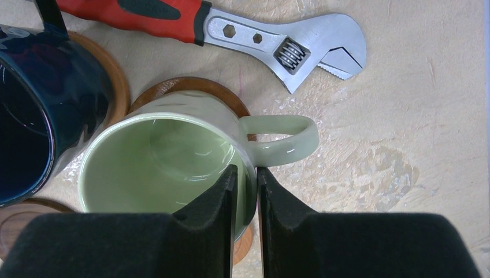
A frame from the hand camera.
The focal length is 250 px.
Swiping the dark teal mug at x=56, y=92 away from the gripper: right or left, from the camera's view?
left
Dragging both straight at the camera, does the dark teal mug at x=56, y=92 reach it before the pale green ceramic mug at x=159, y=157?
yes
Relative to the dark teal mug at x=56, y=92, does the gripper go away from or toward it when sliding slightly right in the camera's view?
away from
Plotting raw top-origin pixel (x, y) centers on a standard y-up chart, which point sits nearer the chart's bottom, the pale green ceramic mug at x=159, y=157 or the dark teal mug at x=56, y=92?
the dark teal mug
